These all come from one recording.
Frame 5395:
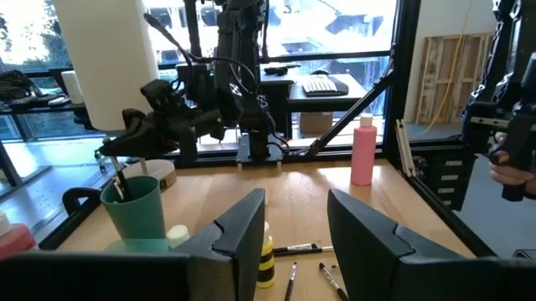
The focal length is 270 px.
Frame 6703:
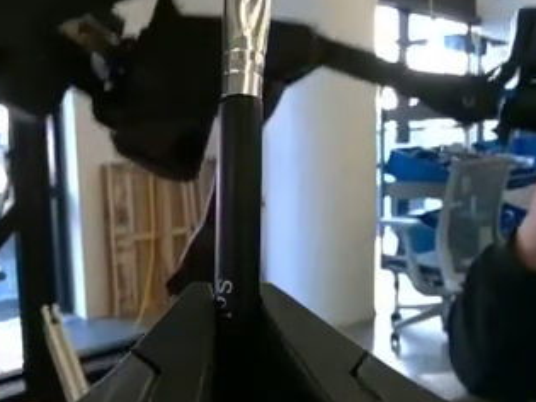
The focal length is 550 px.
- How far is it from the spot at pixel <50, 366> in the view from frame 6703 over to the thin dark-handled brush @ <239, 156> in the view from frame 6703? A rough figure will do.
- It comes to 590 millimeters.
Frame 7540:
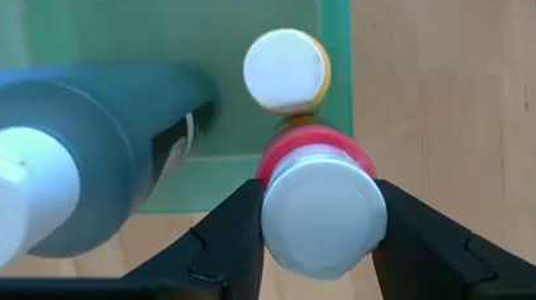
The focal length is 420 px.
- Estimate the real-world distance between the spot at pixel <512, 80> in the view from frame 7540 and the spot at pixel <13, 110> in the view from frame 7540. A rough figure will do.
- Best guess: 239 millimeters.
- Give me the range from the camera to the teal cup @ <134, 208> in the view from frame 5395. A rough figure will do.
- Estimated at 398 millimeters.
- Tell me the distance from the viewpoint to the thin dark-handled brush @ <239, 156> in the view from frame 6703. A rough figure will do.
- Depth: 98 millimeters.
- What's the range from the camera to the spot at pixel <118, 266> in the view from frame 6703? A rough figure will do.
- Somewhere near 3514 millimeters.
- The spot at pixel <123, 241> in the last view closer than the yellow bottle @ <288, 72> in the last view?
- no
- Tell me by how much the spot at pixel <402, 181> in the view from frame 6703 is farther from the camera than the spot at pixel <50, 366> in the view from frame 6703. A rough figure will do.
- Estimated 3183 millimeters.
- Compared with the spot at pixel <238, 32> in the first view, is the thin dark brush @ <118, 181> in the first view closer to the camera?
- yes
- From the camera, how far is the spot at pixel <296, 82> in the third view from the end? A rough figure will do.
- Estimated at 1378 millimeters.
